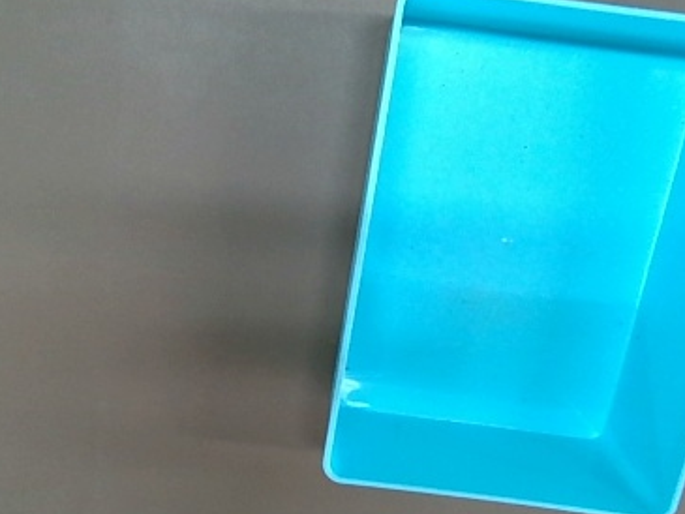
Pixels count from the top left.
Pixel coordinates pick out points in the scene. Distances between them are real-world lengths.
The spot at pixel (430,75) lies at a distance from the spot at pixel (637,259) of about 20.7cm.
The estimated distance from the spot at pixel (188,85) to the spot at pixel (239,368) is 22.0cm.
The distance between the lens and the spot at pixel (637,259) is 56.6cm.
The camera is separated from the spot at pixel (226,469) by 58.9cm.
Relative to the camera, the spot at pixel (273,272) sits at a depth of 55.0cm.
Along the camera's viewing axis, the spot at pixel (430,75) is 52.4cm out.
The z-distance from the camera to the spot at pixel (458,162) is 53.9cm.
